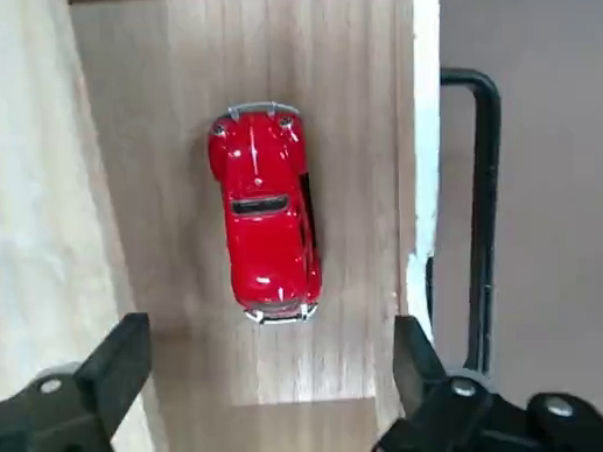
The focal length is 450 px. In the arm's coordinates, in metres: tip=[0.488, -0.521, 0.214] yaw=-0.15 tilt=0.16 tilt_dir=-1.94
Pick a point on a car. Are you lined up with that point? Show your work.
Car: at (264, 228)
Where the gripper would land: (286, 254)
Gap right in the picture ≈ -0.010 m
Gap up in the picture ≈ 0.013 m
Picture right, in the arm's axes = (cos(yaw), sin(yaw)) = (cos(-0.15), sin(-0.15)) = (0.989, -0.149)
Picture up, in the arm's axes = (-sin(yaw), cos(yaw)) = (0.149, 0.989)
Move = gap right × picture right + gap up × picture up = -0.010 × (0.989, -0.149) + 0.013 × (0.149, 0.989) = (-0.008, 0.014) m
Target = tip + move = (0.488, -0.521) + (-0.008, 0.014) = (0.480, -0.507) m
Distance to move = √((-0.008)² + 0.014²) = 0.016 m
Lined up (within 0.02 m)? 0.016 < 0.02, so yes
